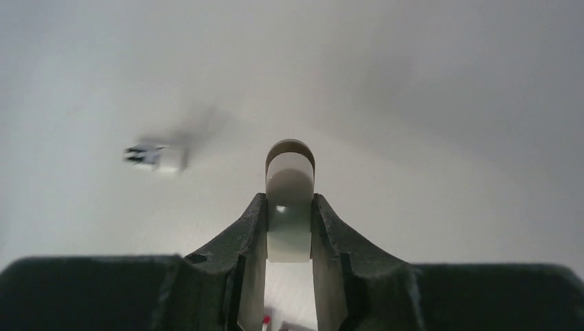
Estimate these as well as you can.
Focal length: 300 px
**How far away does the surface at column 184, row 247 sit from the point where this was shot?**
11.9 inches

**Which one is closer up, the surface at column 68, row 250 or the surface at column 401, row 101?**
the surface at column 401, row 101

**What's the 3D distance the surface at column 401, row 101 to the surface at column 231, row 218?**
7.5 inches

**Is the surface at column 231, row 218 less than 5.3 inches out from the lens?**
no

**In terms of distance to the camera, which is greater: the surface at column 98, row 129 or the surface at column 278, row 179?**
the surface at column 98, row 129

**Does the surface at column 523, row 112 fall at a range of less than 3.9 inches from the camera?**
no

